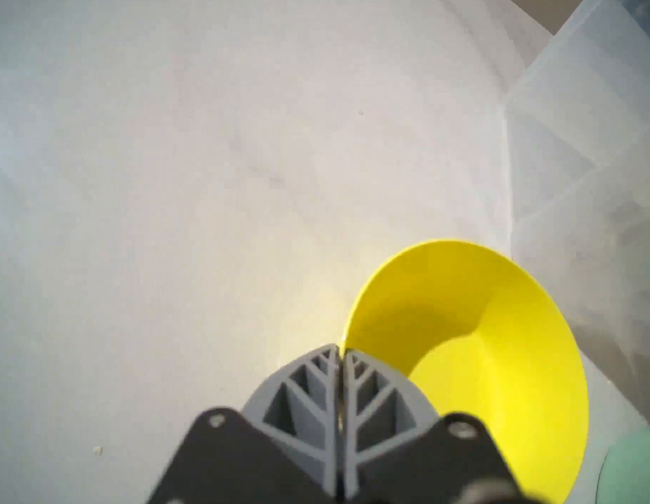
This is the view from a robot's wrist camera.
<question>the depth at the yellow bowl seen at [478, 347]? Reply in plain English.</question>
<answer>The picture puts the yellow bowl seen at [478, 347] at a depth of 19.2cm.</answer>
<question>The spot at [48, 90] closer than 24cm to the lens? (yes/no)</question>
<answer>yes</answer>
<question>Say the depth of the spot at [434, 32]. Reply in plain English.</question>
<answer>The spot at [434, 32] is at a depth of 35.5cm.</answer>
